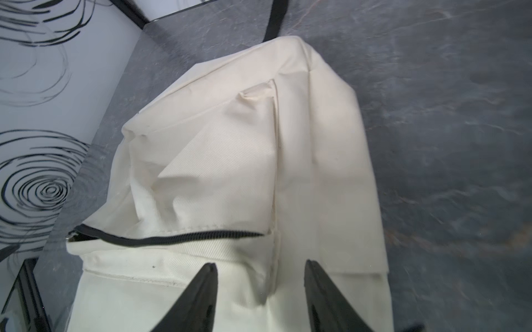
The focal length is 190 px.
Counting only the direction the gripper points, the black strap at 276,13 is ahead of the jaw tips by 0.307 metres.
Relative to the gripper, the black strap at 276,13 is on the right.
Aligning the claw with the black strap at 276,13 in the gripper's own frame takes 0.022 metres right and 0.159 metres up.
